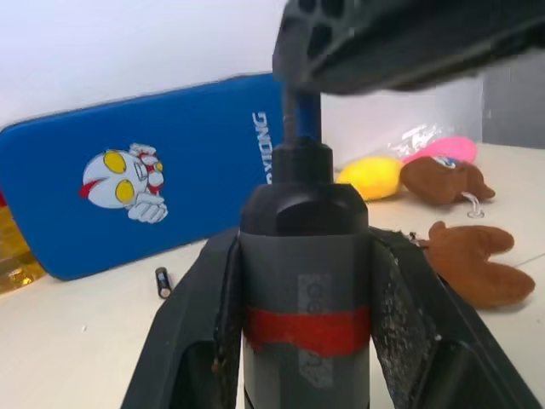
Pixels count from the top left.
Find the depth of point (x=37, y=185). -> Close to 36.9cm.
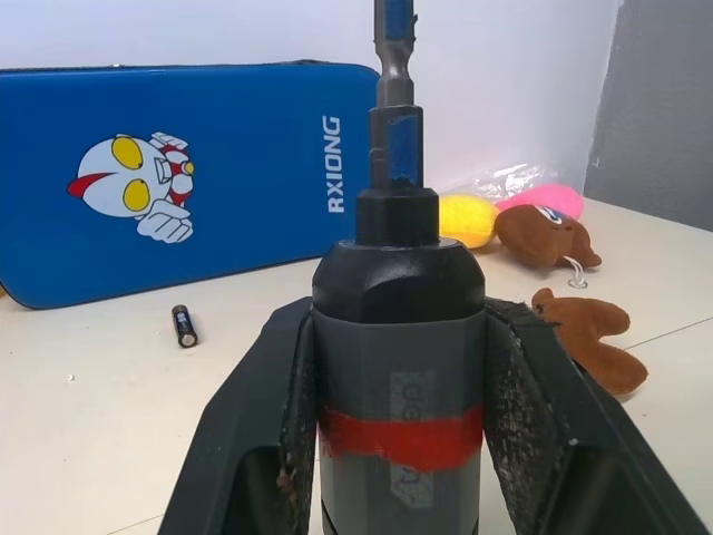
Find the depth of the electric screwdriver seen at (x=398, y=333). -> Close to 7.7cm.
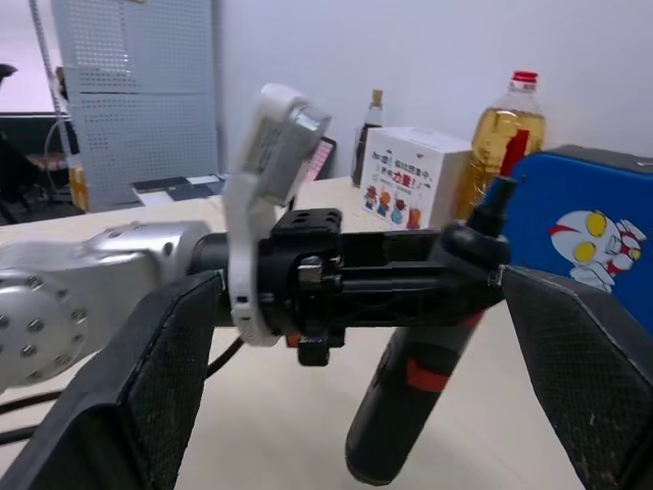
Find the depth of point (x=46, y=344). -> Close to 16.2cm.
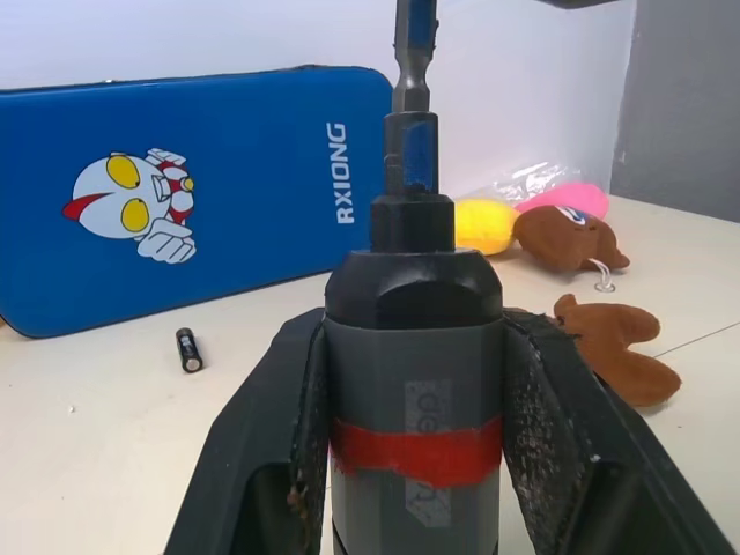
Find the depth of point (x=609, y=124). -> Close to 76.8cm.
